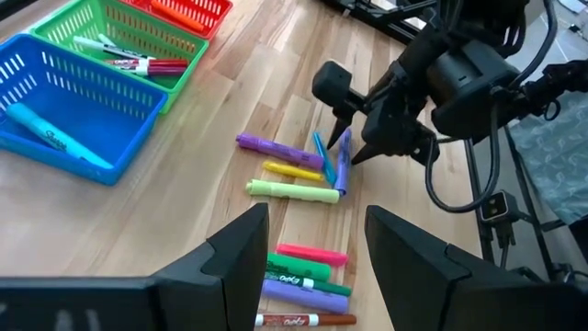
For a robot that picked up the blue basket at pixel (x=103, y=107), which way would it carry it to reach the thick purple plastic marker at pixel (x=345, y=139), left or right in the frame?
right
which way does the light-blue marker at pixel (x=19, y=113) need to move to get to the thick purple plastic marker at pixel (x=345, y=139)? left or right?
right
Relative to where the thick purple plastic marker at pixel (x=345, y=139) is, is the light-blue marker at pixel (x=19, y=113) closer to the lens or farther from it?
closer
